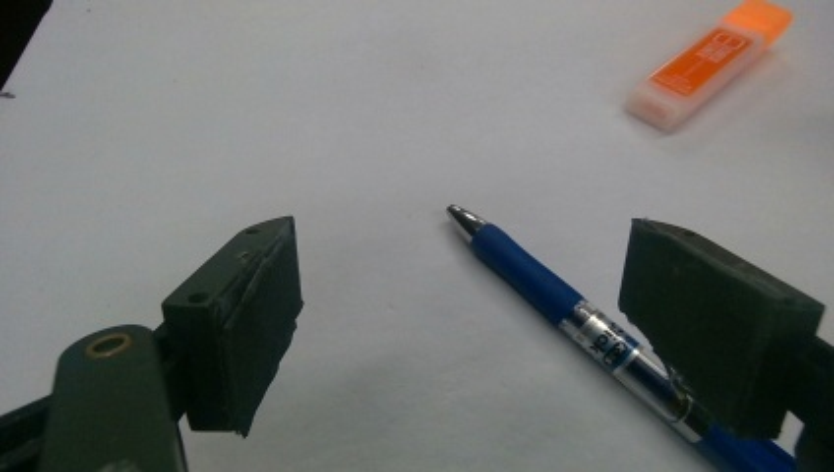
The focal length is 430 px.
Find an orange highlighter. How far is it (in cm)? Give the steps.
Pixel: (693, 75)
Opposite edges: (695, 45), (726, 82)
Size in the image = √((726 - 695)² + (82 - 45)²) = 48 px
Actual size ≈ 2.3 cm
Distance from the camera = focal length · actual size / size in the image = 430 · 2.3 / 48 = 20.6 cm
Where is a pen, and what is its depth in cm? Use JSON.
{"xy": [618, 353], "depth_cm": 11.9}
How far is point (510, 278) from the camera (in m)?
0.138
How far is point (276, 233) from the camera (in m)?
0.086
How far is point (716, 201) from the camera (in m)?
0.166
